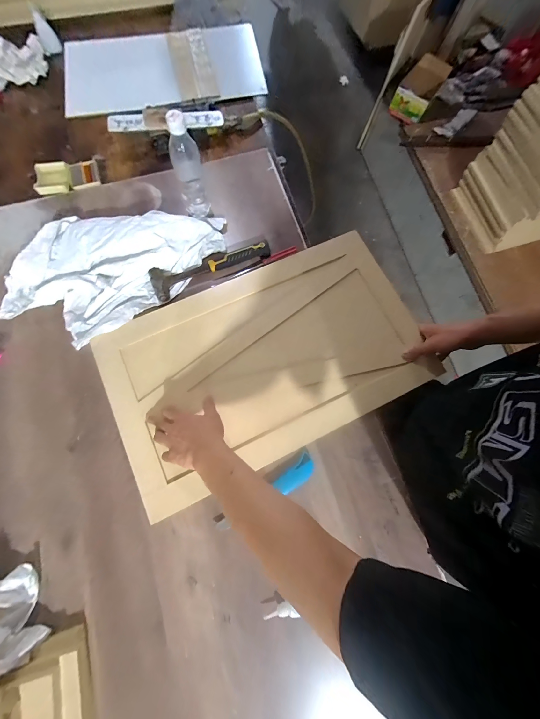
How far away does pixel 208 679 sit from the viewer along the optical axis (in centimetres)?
39.7

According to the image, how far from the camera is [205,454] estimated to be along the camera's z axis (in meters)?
0.35

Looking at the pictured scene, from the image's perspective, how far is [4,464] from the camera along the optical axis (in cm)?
46.2

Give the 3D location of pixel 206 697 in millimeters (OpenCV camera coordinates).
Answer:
(-101, 536, 389)

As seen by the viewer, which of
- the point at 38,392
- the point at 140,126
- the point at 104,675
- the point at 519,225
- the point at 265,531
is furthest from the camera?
the point at 519,225

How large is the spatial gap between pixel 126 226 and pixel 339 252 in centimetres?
46.3

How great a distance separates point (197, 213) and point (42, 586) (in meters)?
0.78

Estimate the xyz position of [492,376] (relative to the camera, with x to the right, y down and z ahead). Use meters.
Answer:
(0.312, 0.024, 0.345)

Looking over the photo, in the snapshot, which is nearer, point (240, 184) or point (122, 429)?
point (122, 429)

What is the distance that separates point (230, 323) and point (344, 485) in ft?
1.32

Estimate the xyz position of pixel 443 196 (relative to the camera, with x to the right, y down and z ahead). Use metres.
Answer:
(0.907, -0.853, 1.283)

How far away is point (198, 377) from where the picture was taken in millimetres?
493

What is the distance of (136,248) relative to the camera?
512 millimetres

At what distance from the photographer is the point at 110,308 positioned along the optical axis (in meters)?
0.53

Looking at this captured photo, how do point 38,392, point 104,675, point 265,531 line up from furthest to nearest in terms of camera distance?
point 38,392 → point 104,675 → point 265,531

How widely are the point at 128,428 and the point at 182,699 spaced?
0.44 m

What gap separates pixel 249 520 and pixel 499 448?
0.26 meters

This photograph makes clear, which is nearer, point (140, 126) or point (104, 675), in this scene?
point (104, 675)

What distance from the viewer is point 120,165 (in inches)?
27.60

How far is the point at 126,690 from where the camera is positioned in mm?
391

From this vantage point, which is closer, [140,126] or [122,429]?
[122,429]

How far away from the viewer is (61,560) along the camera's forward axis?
431mm

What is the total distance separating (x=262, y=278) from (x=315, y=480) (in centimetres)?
44.6
